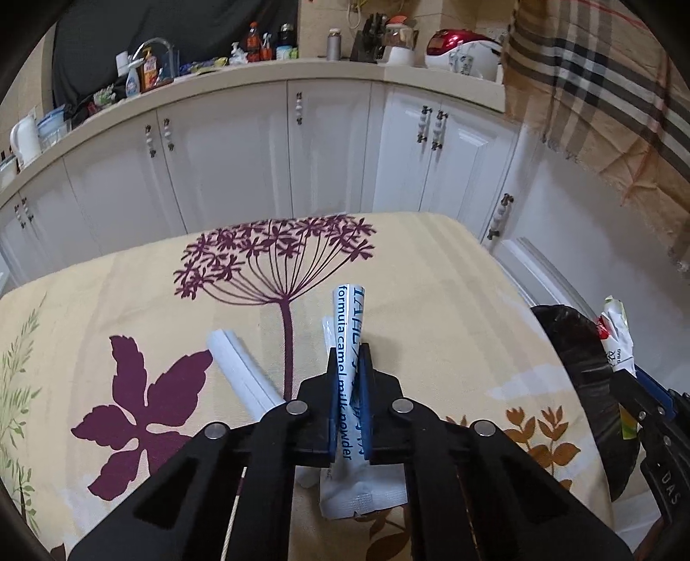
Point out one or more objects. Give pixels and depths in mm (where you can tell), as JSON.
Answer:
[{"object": "bin", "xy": [587, 380]}, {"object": "flowered tablecloth", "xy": [130, 302], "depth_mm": 158}]

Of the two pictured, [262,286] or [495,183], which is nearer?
[262,286]

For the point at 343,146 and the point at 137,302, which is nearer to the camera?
the point at 137,302

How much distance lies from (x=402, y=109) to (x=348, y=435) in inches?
35.56

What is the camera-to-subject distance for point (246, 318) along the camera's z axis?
0.159 metres

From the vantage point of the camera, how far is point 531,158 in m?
0.379

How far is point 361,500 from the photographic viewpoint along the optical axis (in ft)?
0.283

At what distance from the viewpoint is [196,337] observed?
14.6 cm

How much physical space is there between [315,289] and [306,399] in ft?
0.322

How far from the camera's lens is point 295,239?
0.694ft

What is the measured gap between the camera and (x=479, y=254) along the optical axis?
0.213 meters

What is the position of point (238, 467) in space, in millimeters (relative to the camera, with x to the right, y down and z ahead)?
(-34, 55, 63)

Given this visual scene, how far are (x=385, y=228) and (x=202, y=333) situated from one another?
6.76 inches

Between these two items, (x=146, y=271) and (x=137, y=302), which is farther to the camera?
(x=146, y=271)

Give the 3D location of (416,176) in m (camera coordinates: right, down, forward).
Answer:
(0.215, -0.358, 0.767)

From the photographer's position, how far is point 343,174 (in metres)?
0.970

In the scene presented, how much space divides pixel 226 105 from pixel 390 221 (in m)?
0.765

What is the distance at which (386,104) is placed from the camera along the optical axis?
2.548 feet
